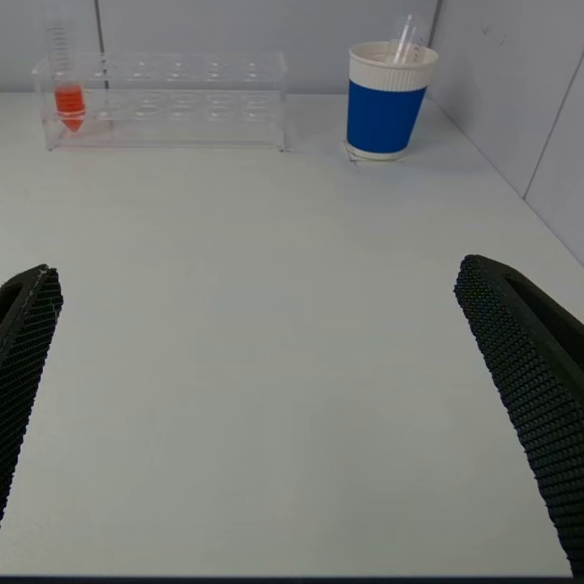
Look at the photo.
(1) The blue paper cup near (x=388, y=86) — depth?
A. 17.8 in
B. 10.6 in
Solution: A. 17.8 in
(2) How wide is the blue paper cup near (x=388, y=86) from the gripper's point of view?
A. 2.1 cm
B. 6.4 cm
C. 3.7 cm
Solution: B. 6.4 cm
